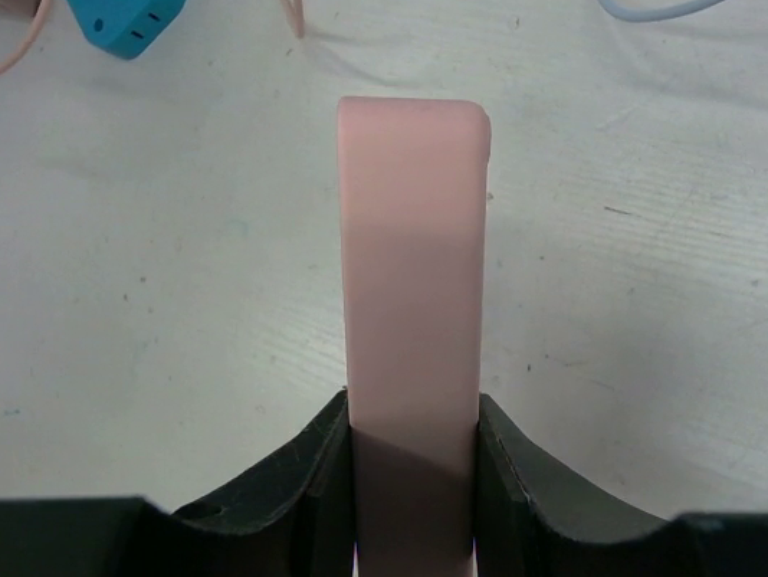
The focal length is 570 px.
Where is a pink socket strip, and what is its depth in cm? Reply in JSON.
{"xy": [414, 156], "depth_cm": 9.4}
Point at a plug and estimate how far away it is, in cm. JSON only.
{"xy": [120, 16], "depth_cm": 26.4}
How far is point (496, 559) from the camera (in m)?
0.103
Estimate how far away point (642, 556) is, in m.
0.043
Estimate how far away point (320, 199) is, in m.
0.249
